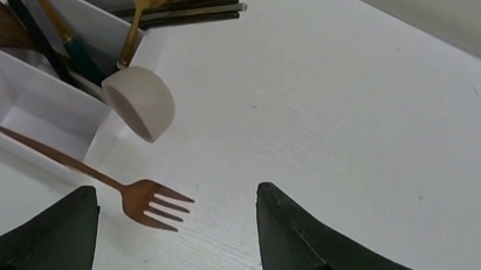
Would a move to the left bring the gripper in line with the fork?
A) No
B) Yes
B)

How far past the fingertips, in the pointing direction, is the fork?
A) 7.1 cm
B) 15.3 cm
A)

